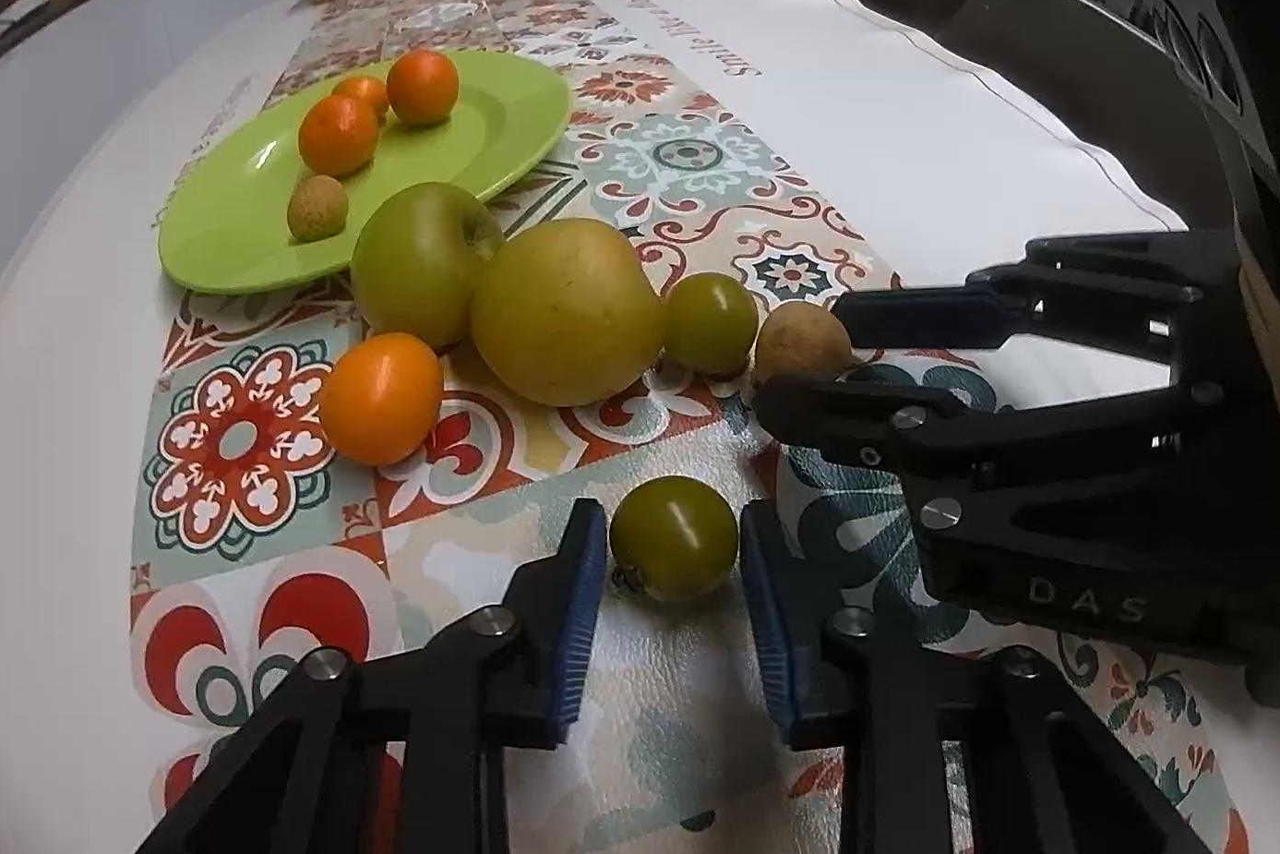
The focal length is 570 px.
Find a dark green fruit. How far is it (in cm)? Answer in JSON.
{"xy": [673, 547], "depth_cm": 11.2}
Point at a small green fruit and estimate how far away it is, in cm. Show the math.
Position in the image: (708, 322)
Opposite edges: (694, 374), (722, 274)
Size in pixels = √((722 - 694)² + (374 - 274)²) = 104 px
Physical size ≈ 3.0 cm
Distance = focal length · physical size / size in pixels = 570 · 3.0 / 104 = 16.4 cm
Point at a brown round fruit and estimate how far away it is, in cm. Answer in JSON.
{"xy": [800, 345], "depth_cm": 14.8}
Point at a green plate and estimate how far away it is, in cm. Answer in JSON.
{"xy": [513, 133], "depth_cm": 23.6}
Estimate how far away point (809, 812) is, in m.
0.095
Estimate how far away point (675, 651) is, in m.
0.120
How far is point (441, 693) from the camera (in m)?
0.063
